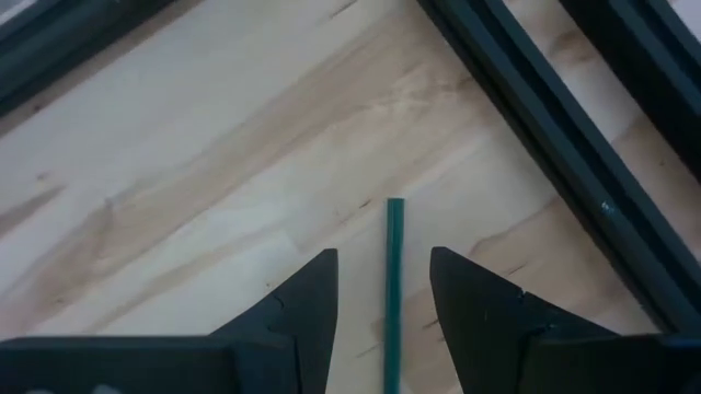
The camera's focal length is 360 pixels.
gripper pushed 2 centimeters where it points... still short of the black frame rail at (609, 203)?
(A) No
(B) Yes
(B)
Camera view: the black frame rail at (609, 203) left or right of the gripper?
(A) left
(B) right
(B)
